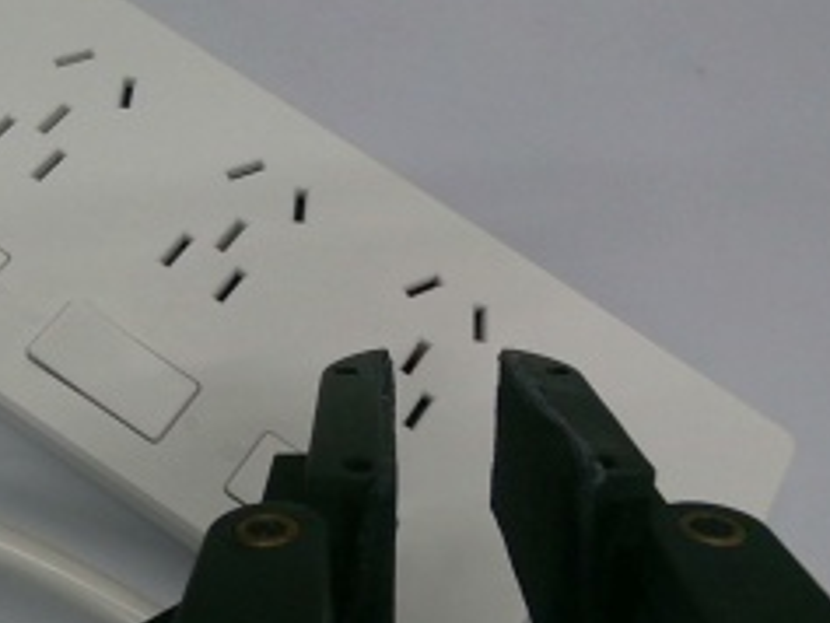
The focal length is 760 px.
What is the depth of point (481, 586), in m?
0.135
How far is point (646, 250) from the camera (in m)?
0.193
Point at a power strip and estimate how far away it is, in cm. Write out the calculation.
Pixel: (110, 232)
Edges: (137, 505), (364, 155)
Apparent size = sqrt((364 - 137)**2 + (505 - 155)**2) = 417 px
True size ~ 8.5 cm
Depth = focal length * true size / apparent size = 760 * 8.5 / 417 = 15.5 cm
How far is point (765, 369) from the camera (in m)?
0.187
